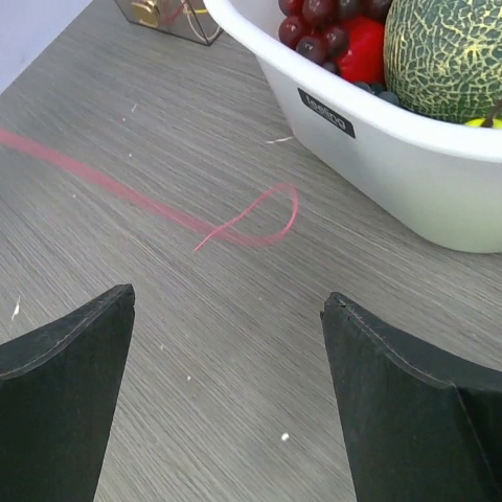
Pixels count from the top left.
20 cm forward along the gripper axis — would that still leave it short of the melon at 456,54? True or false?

False

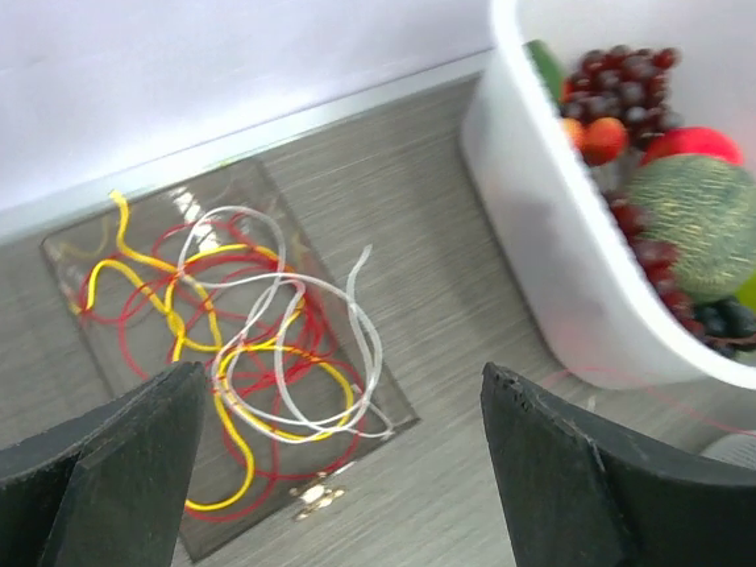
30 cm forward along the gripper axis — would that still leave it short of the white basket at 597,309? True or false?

False

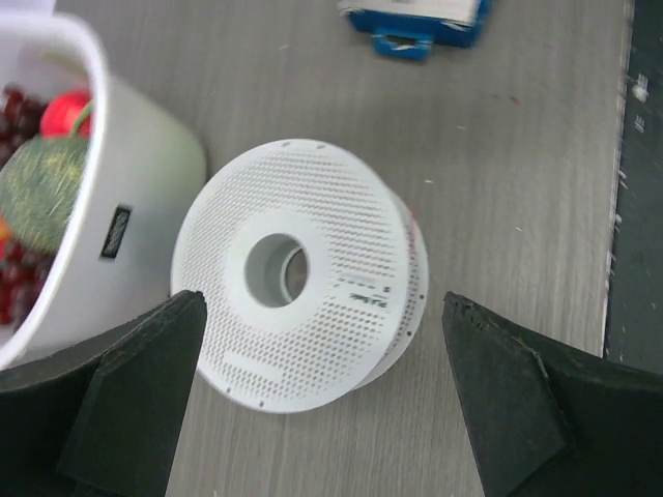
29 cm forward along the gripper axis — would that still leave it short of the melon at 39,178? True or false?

False

